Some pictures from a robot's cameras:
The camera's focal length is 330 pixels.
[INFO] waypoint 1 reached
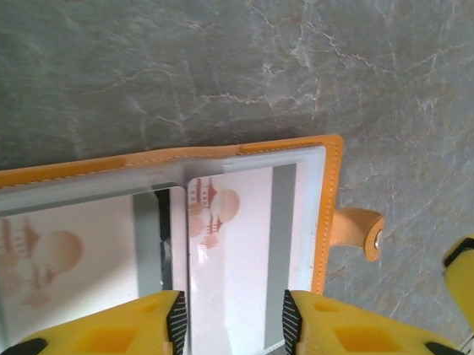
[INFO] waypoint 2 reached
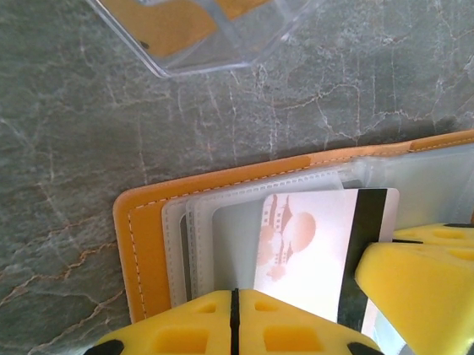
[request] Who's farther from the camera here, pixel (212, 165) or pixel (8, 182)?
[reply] Pixel (212, 165).
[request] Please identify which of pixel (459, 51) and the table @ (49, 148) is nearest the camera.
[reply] The table @ (49, 148).
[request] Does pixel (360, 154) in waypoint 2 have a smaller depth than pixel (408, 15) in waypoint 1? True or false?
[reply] True.
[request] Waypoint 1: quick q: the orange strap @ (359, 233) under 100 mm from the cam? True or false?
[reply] False.
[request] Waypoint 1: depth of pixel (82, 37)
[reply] Roughly 90 mm.
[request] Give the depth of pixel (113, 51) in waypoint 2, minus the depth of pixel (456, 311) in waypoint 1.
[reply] -380 mm.
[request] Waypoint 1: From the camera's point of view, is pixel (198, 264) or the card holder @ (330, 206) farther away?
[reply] The card holder @ (330, 206).
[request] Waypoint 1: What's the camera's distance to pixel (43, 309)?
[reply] Roughly 90 mm.
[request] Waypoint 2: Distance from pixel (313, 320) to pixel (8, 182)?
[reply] Roughly 70 mm.
